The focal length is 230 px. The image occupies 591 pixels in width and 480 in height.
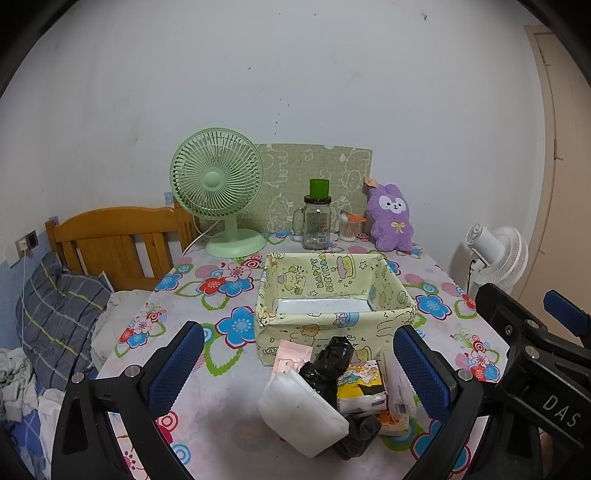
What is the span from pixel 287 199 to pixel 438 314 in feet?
1.786

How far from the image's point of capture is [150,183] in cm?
64.0

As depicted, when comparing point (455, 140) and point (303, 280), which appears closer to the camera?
point (303, 280)

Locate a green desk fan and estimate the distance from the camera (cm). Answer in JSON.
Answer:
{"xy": [217, 192], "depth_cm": 46.2}

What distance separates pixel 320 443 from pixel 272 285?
245mm

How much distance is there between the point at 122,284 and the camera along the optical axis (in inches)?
30.79

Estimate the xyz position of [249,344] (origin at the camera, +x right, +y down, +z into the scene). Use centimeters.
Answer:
(-7.5, 13.2, 32.5)

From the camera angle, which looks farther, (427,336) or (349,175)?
(349,175)

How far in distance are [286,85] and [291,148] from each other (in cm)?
20.9

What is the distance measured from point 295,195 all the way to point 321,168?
4.67 inches

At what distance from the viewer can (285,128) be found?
607mm

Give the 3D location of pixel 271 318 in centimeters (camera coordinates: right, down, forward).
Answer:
(-2.9, 6.7, 24.4)

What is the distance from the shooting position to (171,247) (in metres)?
0.751

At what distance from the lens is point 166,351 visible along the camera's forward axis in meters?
0.078

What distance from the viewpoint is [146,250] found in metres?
0.739

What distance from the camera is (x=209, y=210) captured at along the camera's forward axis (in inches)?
19.42

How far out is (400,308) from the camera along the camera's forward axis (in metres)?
0.285

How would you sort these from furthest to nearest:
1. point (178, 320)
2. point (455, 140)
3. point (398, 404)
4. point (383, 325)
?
point (455, 140) > point (178, 320) > point (383, 325) > point (398, 404)

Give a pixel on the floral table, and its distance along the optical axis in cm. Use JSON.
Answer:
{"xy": [207, 399], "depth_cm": 23.2}

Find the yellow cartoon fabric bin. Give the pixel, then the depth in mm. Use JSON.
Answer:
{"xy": [334, 321], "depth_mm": 248}
